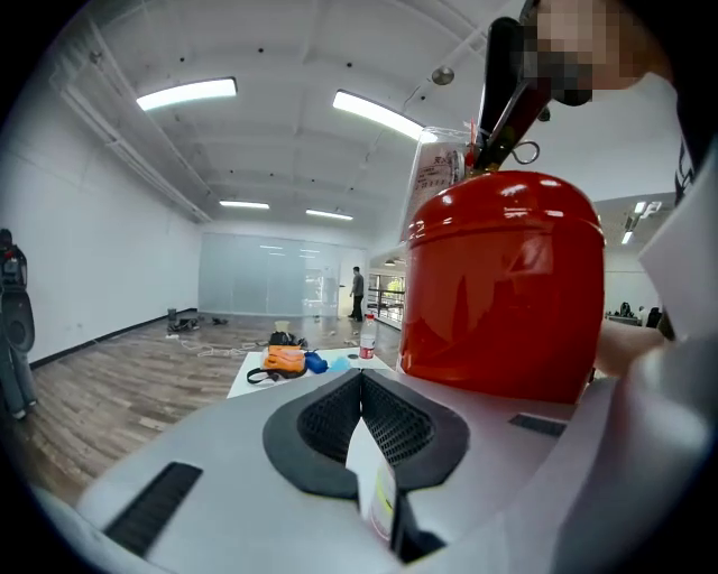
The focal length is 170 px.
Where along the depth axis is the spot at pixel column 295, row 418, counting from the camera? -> 5.2 centimetres or so.
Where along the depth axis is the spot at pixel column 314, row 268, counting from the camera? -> 477.4 centimetres or so.
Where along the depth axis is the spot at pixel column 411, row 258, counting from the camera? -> 10.2 centimetres or so.
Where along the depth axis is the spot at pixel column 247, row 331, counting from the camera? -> 298.3 centimetres or so.
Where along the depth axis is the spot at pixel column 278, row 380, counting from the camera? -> 51.5 centimetres or so.
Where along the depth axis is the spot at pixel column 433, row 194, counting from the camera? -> 12.2 centimetres or so.
